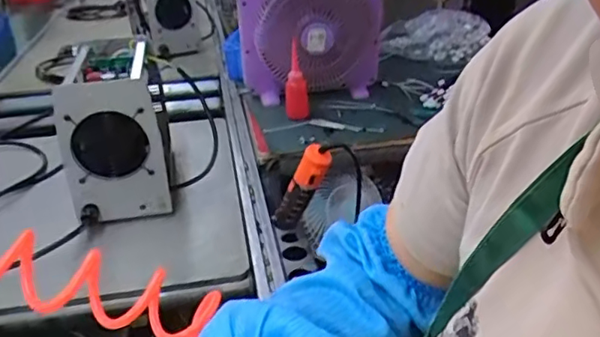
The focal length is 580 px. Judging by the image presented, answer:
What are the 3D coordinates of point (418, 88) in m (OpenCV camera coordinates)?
(0.278, -0.188, 1.361)

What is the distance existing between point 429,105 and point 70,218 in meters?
0.772

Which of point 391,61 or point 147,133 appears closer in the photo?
point 147,133

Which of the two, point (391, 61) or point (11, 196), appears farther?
point (391, 61)

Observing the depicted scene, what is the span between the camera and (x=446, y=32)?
1.556 metres

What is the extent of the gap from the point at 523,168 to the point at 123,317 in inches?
14.15

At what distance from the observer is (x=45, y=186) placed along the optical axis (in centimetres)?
109.5

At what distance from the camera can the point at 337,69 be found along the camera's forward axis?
4.080ft

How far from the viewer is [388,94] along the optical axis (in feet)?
4.503

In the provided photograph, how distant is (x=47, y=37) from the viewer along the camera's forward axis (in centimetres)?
206.4

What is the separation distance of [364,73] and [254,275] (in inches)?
25.79

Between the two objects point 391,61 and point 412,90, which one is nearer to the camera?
point 412,90

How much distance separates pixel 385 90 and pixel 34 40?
4.228ft

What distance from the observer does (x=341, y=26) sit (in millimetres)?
1207

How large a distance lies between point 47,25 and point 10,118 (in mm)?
769

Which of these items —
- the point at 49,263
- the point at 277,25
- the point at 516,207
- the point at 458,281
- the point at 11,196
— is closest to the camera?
the point at 516,207

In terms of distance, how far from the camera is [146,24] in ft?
5.475

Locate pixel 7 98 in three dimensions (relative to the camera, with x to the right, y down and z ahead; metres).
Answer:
(-0.779, -0.187, 1.541)

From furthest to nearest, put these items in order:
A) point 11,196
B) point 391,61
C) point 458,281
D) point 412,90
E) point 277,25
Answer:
1. point 391,61
2. point 412,90
3. point 277,25
4. point 11,196
5. point 458,281

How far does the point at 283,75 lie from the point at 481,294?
1071 mm

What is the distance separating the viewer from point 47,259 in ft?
2.731

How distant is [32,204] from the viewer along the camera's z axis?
107.5 centimetres

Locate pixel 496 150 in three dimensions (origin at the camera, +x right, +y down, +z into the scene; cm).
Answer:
(9.1, -0.8, 26.7)
